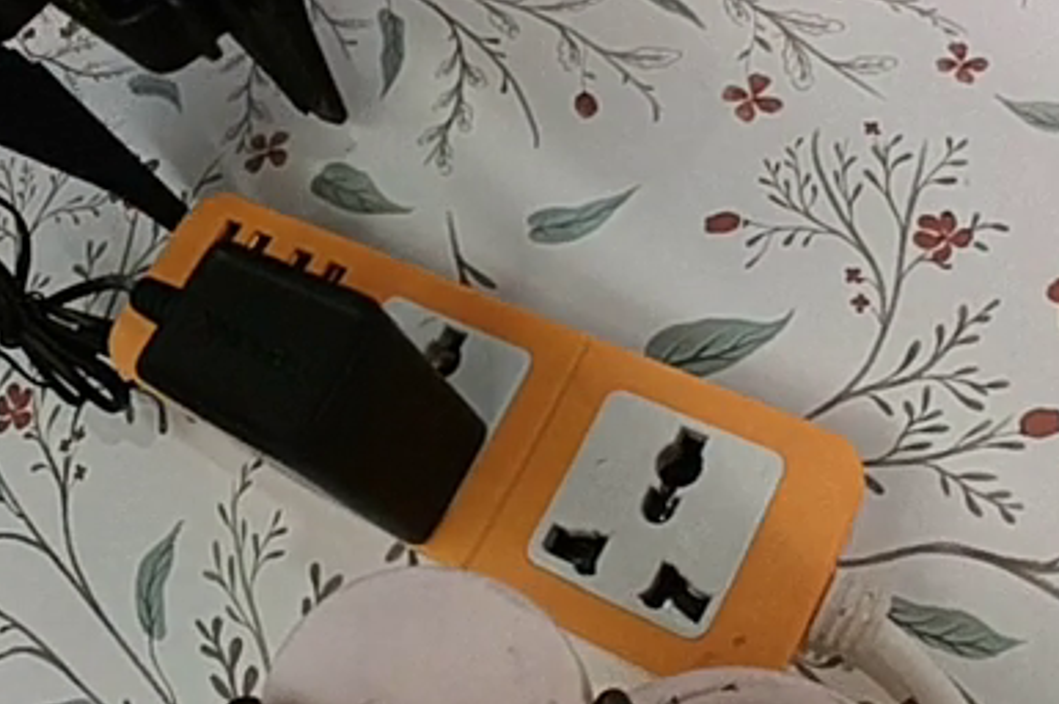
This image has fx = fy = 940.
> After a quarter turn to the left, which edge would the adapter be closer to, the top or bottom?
bottom
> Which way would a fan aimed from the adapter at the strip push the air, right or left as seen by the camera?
right
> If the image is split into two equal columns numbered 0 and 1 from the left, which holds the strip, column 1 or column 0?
column 1
